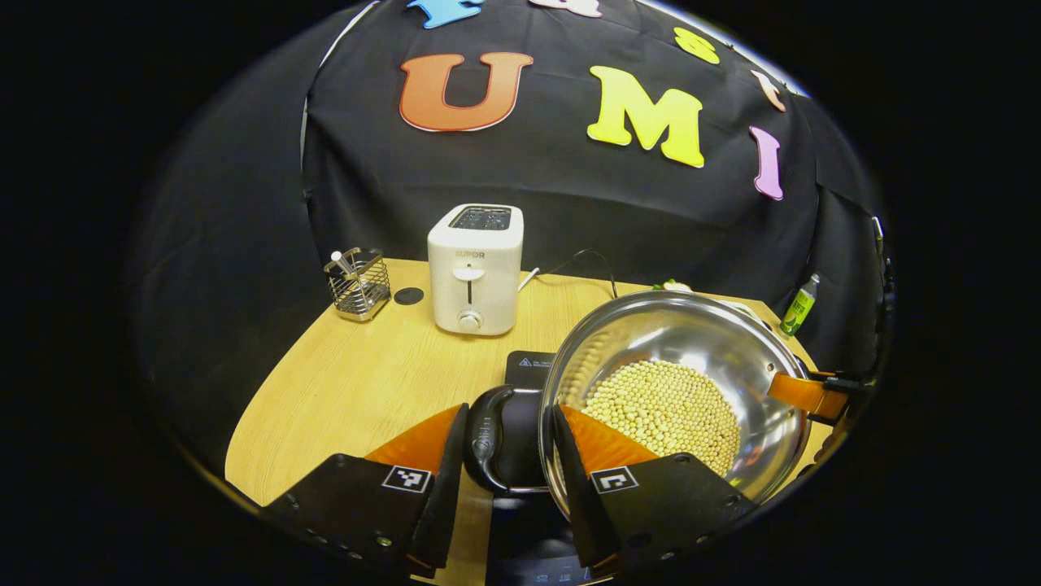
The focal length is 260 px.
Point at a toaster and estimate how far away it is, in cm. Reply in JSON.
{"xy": [475, 238], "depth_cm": 28.9}
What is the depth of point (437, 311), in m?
0.34
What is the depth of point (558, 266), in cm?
61.5
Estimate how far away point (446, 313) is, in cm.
33.6
